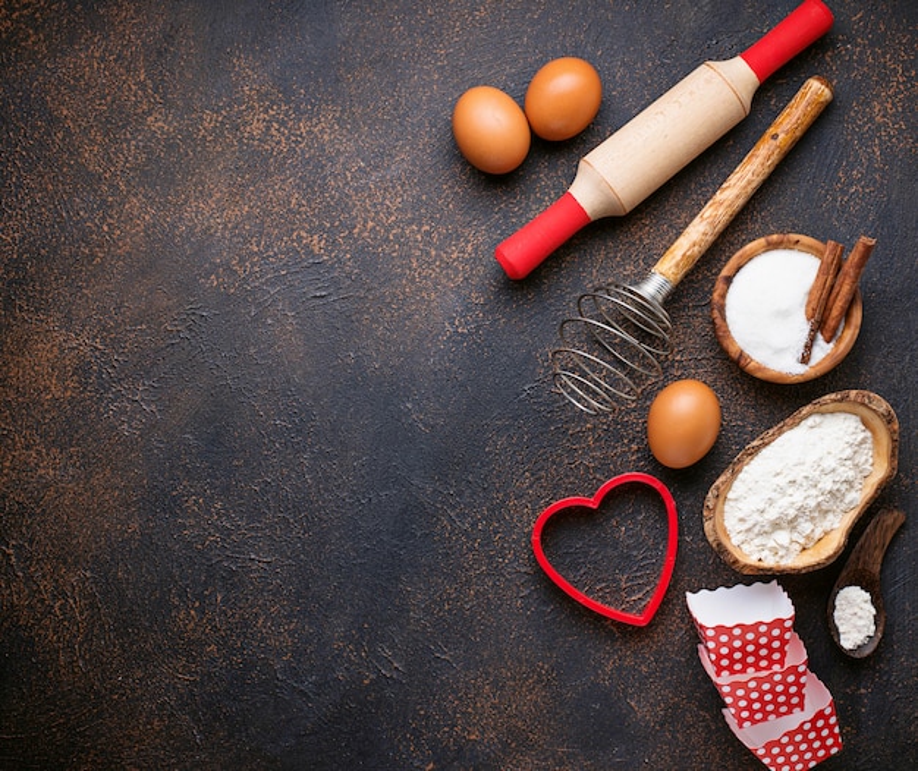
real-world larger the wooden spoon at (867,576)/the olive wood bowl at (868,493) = The olive wood bowl
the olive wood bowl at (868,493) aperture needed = 8.0 centimetres
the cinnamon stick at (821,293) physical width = 1.3 centimetres
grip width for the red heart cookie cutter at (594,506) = 9.2 centimetres
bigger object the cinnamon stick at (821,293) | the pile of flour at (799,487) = The pile of flour
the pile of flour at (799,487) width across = 6.6 centimetres
